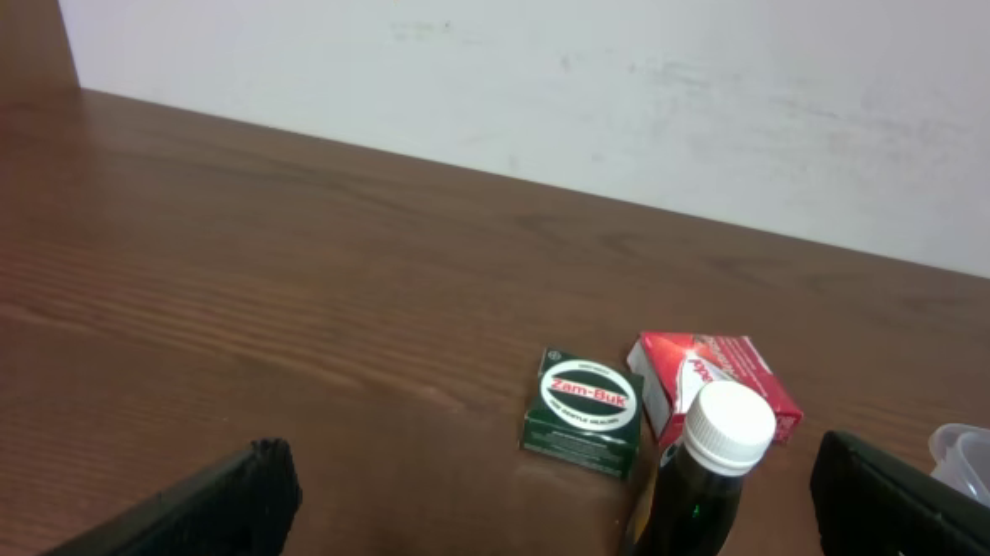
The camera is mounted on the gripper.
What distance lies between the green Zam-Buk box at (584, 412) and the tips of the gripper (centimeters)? Around 20.7cm to the green Zam-Buk box at (584, 412).
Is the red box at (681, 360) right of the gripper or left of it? Right.
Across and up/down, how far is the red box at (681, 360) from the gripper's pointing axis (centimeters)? You'd move 8.6cm to the right and 12.4cm down.
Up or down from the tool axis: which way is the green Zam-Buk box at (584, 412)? You'd move down.
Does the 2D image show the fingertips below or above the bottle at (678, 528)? In the 2D image, the fingertips are above the bottle at (678, 528).
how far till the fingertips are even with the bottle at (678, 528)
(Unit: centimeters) It's 7.2cm.
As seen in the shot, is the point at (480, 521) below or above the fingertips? In the shot, the point at (480, 521) is below the fingertips.
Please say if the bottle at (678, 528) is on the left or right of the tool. The bottle at (678, 528)? right.
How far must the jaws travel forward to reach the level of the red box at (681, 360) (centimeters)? 20.6cm in the pointing direction.
